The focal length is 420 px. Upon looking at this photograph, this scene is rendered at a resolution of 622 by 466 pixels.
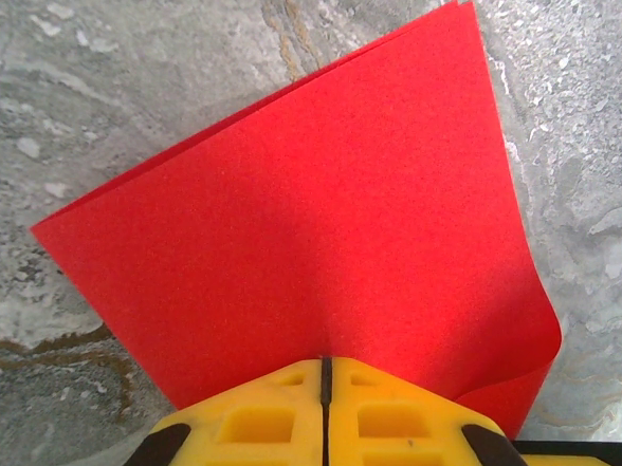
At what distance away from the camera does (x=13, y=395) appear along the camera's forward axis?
0.067 meters

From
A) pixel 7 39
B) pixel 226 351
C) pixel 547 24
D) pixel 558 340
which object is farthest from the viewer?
pixel 558 340

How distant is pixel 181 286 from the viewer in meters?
0.072

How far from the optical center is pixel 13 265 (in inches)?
2.48

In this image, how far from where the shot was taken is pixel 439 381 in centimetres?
10.9

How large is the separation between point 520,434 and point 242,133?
13.8cm

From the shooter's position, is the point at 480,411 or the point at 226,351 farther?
the point at 480,411

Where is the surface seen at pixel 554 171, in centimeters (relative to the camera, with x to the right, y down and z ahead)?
(7.0, -1.8, 11.6)

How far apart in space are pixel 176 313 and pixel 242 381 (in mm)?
21

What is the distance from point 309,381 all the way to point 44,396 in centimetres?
4.5

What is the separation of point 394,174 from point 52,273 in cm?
6.5

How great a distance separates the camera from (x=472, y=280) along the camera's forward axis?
0.347 feet

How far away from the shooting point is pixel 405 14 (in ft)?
0.273

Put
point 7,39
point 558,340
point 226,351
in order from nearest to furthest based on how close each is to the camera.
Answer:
point 7,39, point 226,351, point 558,340

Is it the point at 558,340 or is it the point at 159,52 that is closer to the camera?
the point at 159,52

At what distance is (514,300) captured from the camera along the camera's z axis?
11.5cm

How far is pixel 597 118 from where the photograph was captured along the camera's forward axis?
120 millimetres

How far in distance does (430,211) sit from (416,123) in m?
0.020

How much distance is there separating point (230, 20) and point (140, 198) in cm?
3.3

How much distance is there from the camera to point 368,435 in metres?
0.072

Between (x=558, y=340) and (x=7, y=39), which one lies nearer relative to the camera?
(x=7, y=39)

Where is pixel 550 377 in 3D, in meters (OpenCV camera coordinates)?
(0.082, 0.050, 0.140)

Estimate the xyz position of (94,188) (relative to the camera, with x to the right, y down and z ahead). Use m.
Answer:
(-0.034, -0.007, 0.066)
